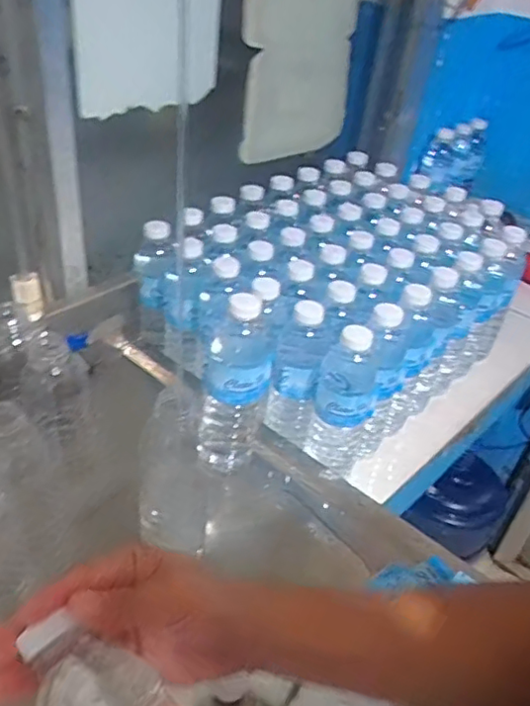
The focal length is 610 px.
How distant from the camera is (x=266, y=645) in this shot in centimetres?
33.3

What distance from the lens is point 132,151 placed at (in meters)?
0.741

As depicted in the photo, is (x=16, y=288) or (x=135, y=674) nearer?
(x=135, y=674)

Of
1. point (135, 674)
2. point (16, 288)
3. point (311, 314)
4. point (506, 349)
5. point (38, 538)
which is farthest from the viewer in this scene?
point (506, 349)

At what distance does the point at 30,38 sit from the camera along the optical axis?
0.602m

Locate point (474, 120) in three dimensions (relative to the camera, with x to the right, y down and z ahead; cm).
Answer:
(40.4, -45.0, 123.7)

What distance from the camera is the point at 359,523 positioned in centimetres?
63.6

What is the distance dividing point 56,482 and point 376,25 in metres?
0.914

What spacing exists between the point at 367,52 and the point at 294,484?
2.606 feet

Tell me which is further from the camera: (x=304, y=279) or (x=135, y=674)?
(x=304, y=279)

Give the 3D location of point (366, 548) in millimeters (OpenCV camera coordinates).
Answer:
(102, 199, 618)

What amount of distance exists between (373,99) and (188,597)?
1.060m

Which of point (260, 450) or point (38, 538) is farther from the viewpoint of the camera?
point (260, 450)

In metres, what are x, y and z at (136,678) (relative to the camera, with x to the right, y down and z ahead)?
(-0.062, 0.158, 0.286)

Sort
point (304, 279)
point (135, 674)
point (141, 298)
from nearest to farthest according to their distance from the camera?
point (135, 674), point (304, 279), point (141, 298)

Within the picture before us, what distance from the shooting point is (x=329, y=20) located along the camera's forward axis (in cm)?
100.9

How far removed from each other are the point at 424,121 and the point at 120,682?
1169mm

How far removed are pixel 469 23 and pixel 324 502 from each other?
88.4cm

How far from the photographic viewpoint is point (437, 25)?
106.8 centimetres

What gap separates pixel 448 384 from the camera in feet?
2.937

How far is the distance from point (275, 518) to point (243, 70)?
58.5 cm

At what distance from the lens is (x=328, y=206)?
2.979 feet

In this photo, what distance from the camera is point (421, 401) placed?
86.0 cm
